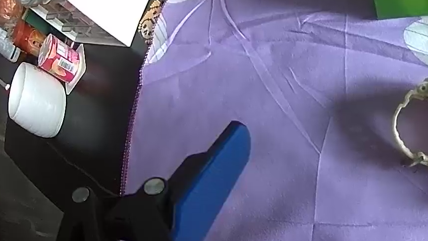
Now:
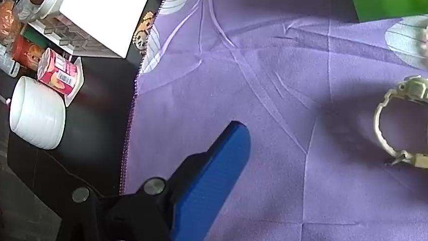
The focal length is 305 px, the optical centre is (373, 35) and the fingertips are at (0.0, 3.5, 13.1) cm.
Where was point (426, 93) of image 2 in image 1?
out of view
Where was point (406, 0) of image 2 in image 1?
out of view
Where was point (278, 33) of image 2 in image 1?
[292, 27]
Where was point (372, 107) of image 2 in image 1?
[390, 107]
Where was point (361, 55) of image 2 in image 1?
[379, 53]
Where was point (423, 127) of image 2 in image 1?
out of view
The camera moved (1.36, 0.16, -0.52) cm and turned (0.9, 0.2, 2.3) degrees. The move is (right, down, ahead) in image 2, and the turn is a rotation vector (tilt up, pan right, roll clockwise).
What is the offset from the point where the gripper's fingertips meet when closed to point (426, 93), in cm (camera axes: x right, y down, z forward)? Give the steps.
Same point in image 1: out of view, so can't triangulate
Estimated depth ≈ 18.8 cm
Right of the camera = (x - centre x) · depth / focal length = (426 - 373) · 18.8 / 305 = 3.3 cm
Down from the camera = (y - centre y) · depth / focal length = (93 - 35) · 18.8 / 305 = 3.6 cm
Offset = (right, down, depth) - fingertips = (3.3, 3.6, 18.8) - (0.0, 3.5, 13.1) = (3.3, 0.1, 5.7) cm
Would the fingertips close on that exact spot? no
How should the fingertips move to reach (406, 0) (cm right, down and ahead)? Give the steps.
Same point in image 1: out of view, so can't triangulate
Estimated depth ≈ 24.0 cm
Right of the camera = (x - centre x) · depth / focal length = (406 - 373) · 24.0 / 305 = 2.6 cm
Down from the camera = (y - centre y) · depth / focal length = (0 - 35) · 24.0 / 305 = -2.8 cm
Offset = (right, down, depth) - fingertips = (2.6, -2.8, 24.0) - (0.0, 3.5, 13.1) = (2.6, -6.3, 10.9) cm
Would the fingertips close on that exact spot? no
